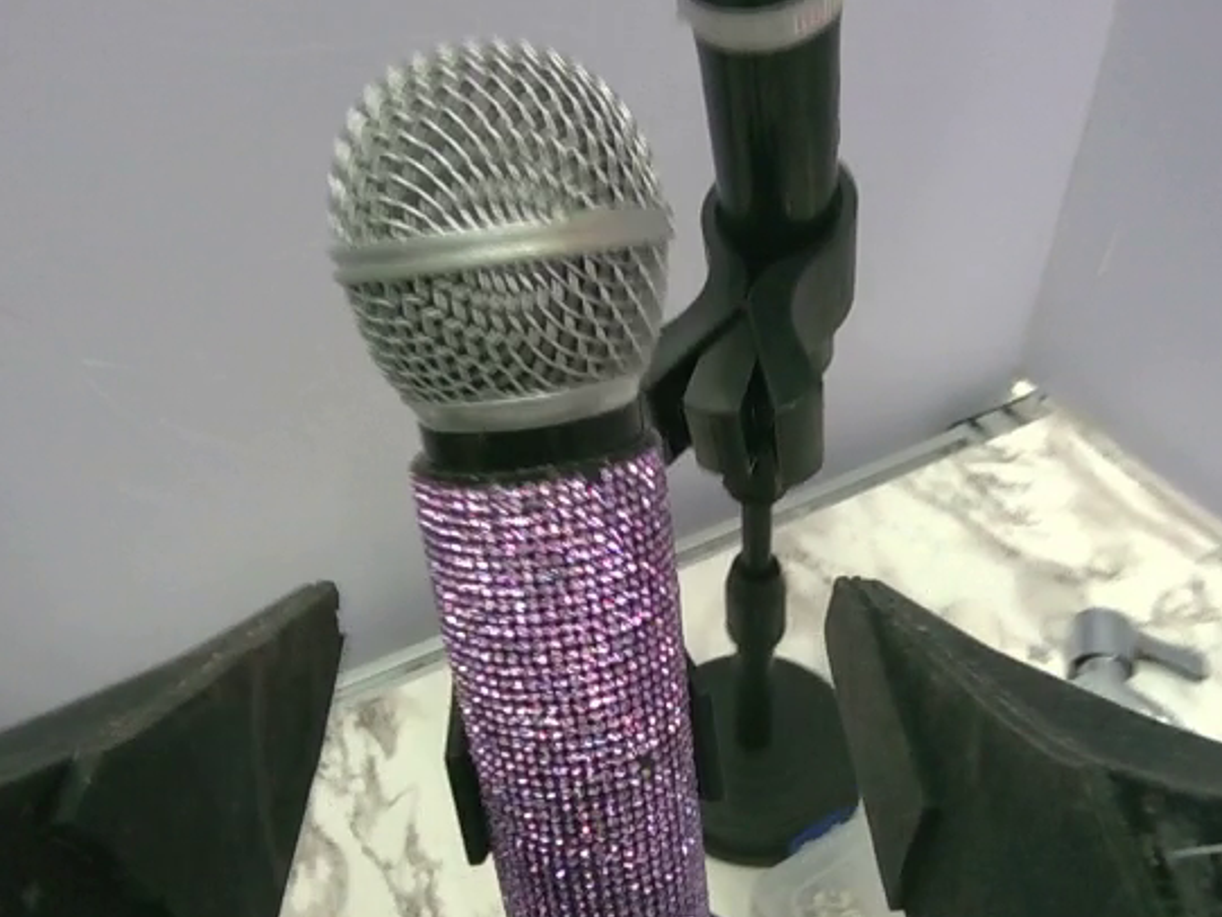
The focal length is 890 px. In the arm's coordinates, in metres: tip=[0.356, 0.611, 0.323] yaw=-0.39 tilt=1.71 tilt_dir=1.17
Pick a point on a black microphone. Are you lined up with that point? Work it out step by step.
Black microphone: pixel (762, 1)
Going straight down, the gripper lands at: (595, 603)
Offset right in the image ≈ 0.039 m
Offset up in the image ≈ 0.109 m
Image right, in the arm's axes = (cos(yaw), sin(yaw)) = (cos(-0.39), sin(-0.39)) = (0.925, -0.380)
Image up, in the arm's axes = (-sin(yaw), cos(yaw)) = (0.380, 0.925)
Move = offset right × image right + offset up × image up = 0.039 × (0.925, -0.380) + 0.109 × (0.380, 0.925) = (0.077, 0.086) m
New position = tip + move = (0.356, 0.611) + (0.077, 0.086) = (0.433, 0.697) m
Length of the move = √(0.077² + 0.086²) = 0.115 m
Lined up (within 0.02 m)? 0.115 ≥ 0.02, so no
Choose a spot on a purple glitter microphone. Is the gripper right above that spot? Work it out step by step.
Purple glitter microphone: pixel (500, 215)
Going straight down, the gripper lands at: (595, 603)
Offset right in the image ≈ -0.007 m
Offset up in the image ≈ 0.011 m
Image right, in the arm's axes = (cos(yaw), sin(yaw)) = (cos(-0.39), sin(-0.39)) = (0.925, -0.380)
Image up, in the arm's axes = (-sin(yaw), cos(yaw)) = (0.380, 0.925)
Move = offset right × image right + offset up × image up = -0.007 × (0.925, -0.380) + 0.011 × (0.380, 0.925) = (-0.002, 0.013) m
New position = tip + move = (0.356, 0.611) + (-0.002, 0.013) = (0.354, 0.624) m
Length of the move = √((-0.002)² + 0.013²) = 0.013 m
Lined up (within 0.02 m)? 0.013 < 0.02, so yes
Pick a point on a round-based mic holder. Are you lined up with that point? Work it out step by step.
Round-based mic holder: pixel (737, 378)
Going straight down, the gripper lands at: (595, 603)
Offset right in the image ≈ 0.033 m
Offset up in the image ≈ 0.093 m
Image right, in the arm's axes = (cos(yaw), sin(yaw)) = (cos(-0.39), sin(-0.39)) = (0.925, -0.380)
Image up, in the arm's axes = (-sin(yaw), cos(yaw)) = (0.380, 0.925)
Move = offset right × image right + offset up × image up = 0.033 × (0.925, -0.380) + 0.093 × (0.380, 0.925) = (0.066, 0.073) m
New position = tip + move = (0.356, 0.611) + (0.066, 0.073) = (0.422, 0.684) m
Length of the move = √(0.066² + 0.073²) = 0.098 m
Lined up (within 0.02 m)? 0.098 ≥ 0.02, so no
